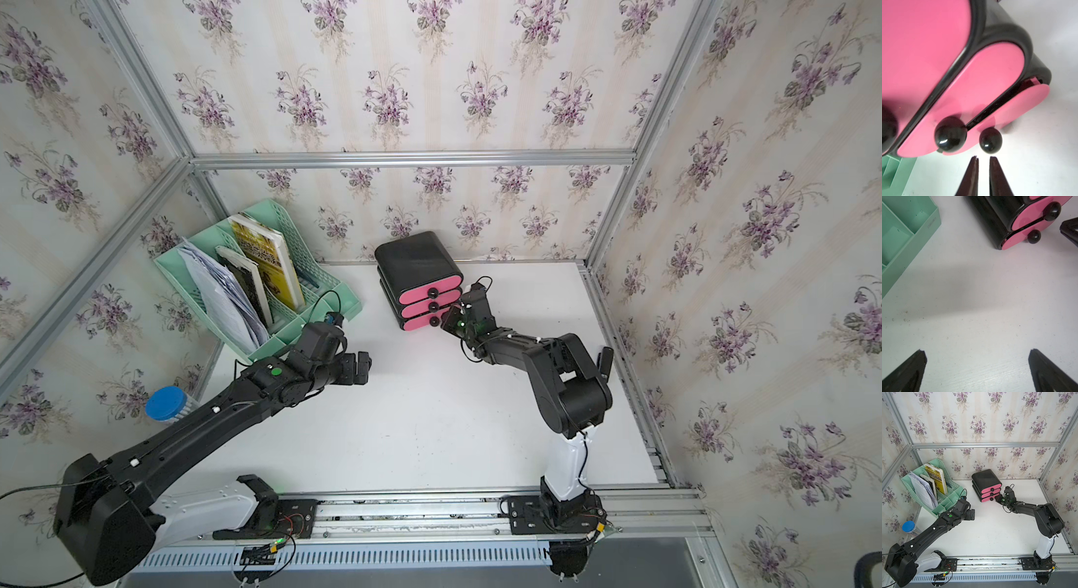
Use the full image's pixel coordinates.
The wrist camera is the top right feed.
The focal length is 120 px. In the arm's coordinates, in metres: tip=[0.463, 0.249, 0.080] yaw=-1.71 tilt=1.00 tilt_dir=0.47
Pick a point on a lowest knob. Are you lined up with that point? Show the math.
Lowest knob: at (990, 142)
Going straight down, the gripper lands at: (1021, 153)
Gap right in the image: about -0.013 m
Gap up in the image: about 0.013 m
Image right, in the arm's axes = (cos(yaw), sin(yaw)) = (cos(-1.71), sin(-1.71)) = (-0.139, -0.990)
Image up, in the arm's axes = (-sin(yaw), cos(yaw)) = (0.990, -0.139)
Move = gap right * image right + gap up * image up = -0.013 * (-0.139, -0.990) + 0.013 * (0.990, -0.139) = (0.015, 0.011) m
Target = tip + move = (0.463, 0.249) + (0.015, 0.011) = (0.478, 0.260) m
Distance to move = sqrt(0.015^2 + 0.011^2) = 0.019 m
Lined up (within 0.02 m)? 0.019 < 0.02, so yes
